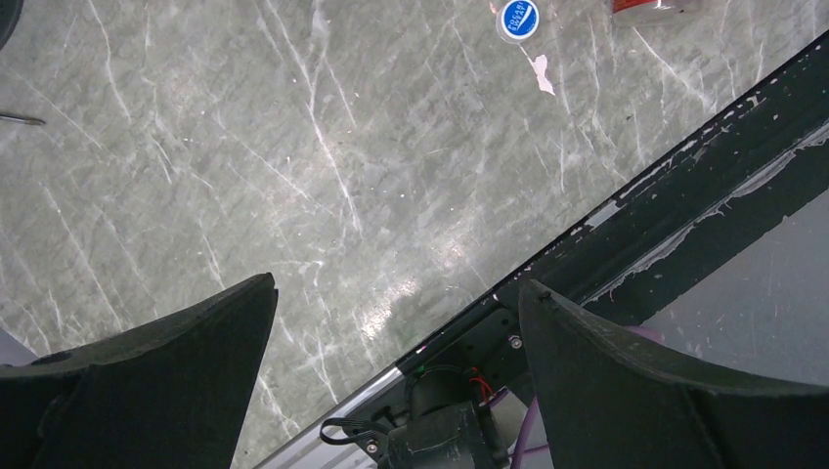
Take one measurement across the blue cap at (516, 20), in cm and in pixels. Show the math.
Actual size ≈ 2.6 cm
Edges: (501, 20), (537, 20)
Apparent size = 537 - 501 = 36 px
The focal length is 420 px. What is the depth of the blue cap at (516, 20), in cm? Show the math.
Depth = focal length * actual size / apparent size = 420 * 2.6 / 36 = 30.3 cm
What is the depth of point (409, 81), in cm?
33.7
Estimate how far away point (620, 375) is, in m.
0.077
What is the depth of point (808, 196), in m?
0.372
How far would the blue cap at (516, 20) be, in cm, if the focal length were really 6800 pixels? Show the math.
Depth = focal length * actual size / apparent size = 6800 * 2.6 / 36 = 491.1 cm
